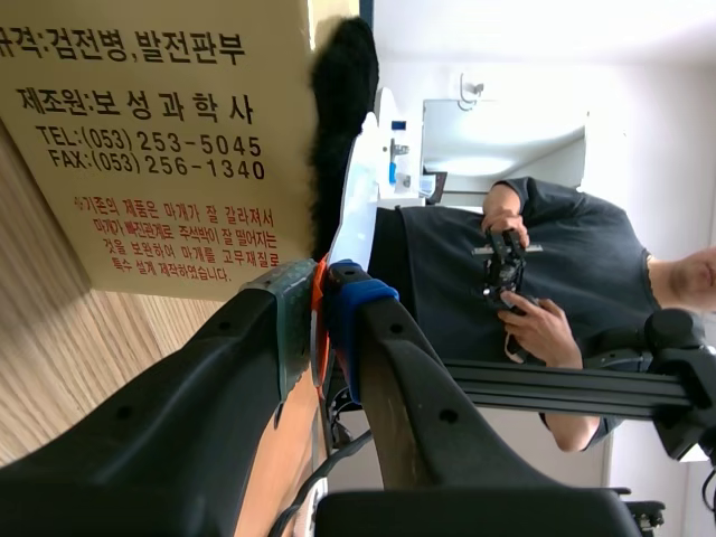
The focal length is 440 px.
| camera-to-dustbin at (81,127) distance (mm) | no dustbin visible |
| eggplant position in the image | not in frame |
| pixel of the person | (559,281) |
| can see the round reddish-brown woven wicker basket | 0 |
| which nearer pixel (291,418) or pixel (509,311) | pixel (291,418) |
